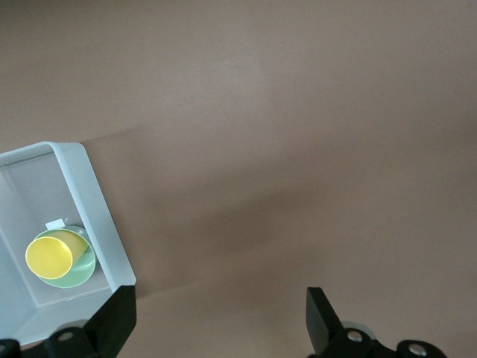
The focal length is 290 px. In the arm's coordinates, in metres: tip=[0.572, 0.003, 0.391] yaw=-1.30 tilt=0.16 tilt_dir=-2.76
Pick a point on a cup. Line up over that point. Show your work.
Cup: pixel (52, 253)
Where the gripper would land: (231, 164)
Offset right in the image ≈ -0.290 m
Offset up in the image ≈ -0.117 m
Image right, in the arm's axes = (cos(yaw), sin(yaw)) = (cos(-1.30), sin(-1.30)) = (0.267, -0.964)
Image up, in the arm's axes = (-sin(yaw), cos(yaw)) = (0.964, 0.267)
Move = offset right · image right + offset up · image up = -0.290 · (0.267, -0.964) + (-0.117) · (0.964, 0.267) = (-0.190, 0.248) m
Goal = tip + move = (0.572, 0.003) + (-0.190, 0.248) = (0.382, 0.251) m
Length of the move = √((-0.190)² + 0.248²) = 0.312 m
Lined up already (within 0.02 m)? 0.312 ≥ 0.02, so no
